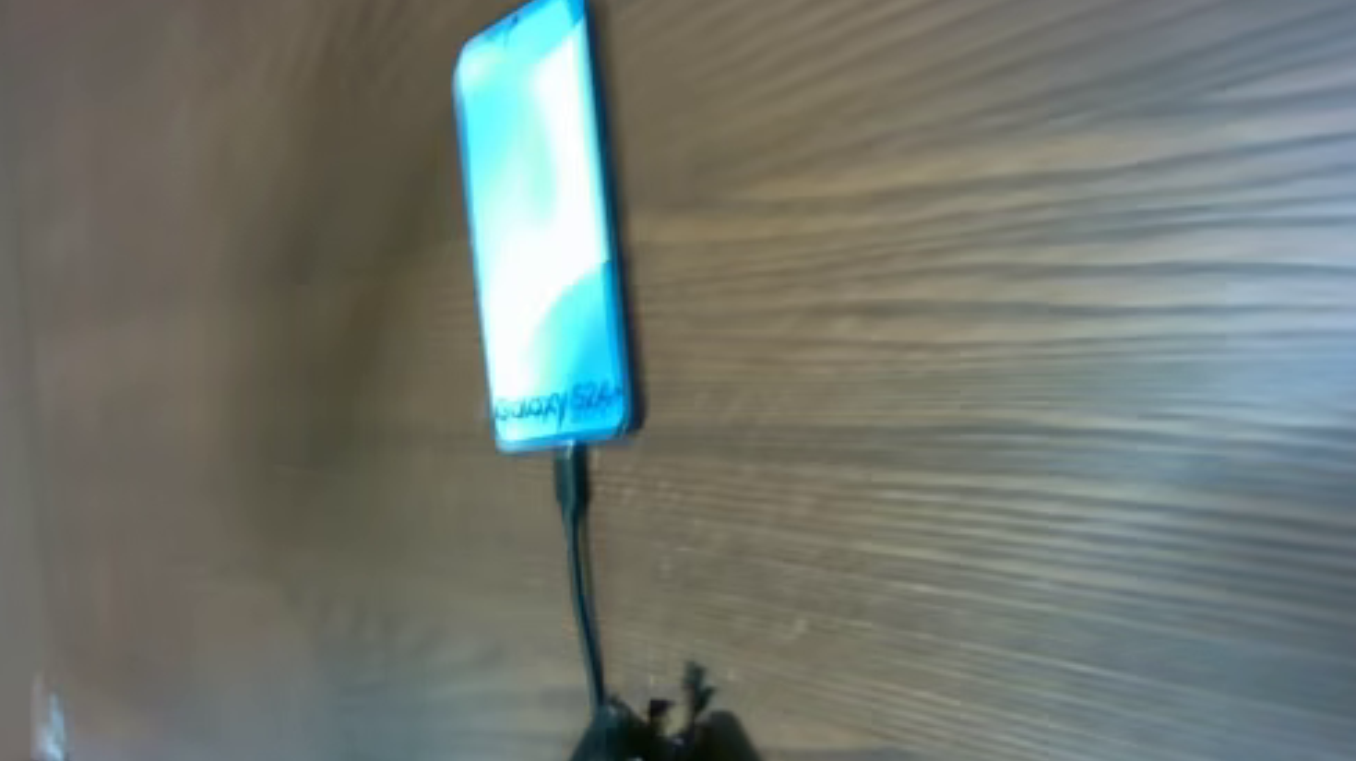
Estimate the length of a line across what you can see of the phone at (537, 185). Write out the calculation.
True span ≈ 15.6 cm
Edges: (517, 13), (567, 441)
Apparent span = sqrt((567 - 517)^2 + (441 - 13)^2) = 431 px
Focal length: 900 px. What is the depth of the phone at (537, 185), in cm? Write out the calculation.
Distance = focal length * true span / apparent span = 900 * 15.6 / 431 = 32.6 cm
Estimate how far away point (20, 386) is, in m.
0.768
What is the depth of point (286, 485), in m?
0.477
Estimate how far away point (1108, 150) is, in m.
0.208
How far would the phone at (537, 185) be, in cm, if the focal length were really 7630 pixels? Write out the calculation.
Distance = focal length * true span / apparent span = 7630 * 15.6 / 431 = 276.2 cm
